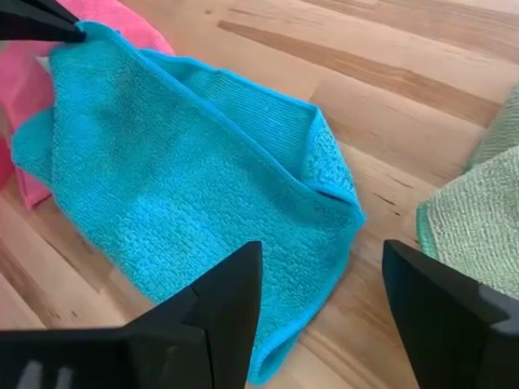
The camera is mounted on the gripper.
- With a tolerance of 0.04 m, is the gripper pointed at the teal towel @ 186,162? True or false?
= False
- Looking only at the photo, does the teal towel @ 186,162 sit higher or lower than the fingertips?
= Higher
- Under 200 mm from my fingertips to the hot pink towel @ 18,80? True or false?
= False
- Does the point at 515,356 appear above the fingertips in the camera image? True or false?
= False
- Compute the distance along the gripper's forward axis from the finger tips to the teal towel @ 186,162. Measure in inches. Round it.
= 6
